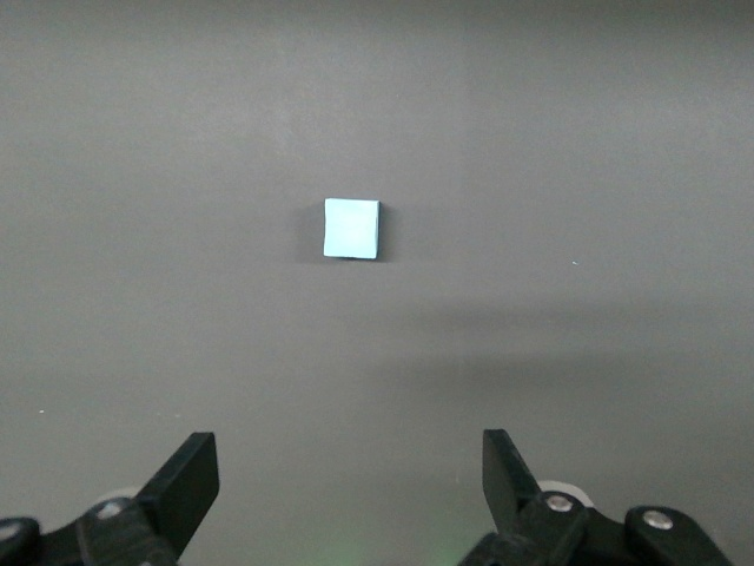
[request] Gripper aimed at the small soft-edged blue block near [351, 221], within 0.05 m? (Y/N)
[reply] N
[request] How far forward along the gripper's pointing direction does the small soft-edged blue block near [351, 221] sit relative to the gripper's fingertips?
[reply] 35.5 cm
